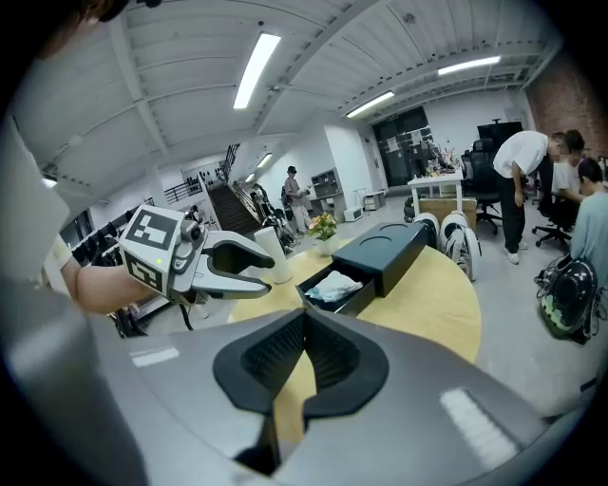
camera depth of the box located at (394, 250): 28 cm
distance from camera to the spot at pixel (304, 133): 337 cm
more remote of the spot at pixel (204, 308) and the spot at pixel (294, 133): the spot at pixel (294, 133)
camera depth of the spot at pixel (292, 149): 388 cm
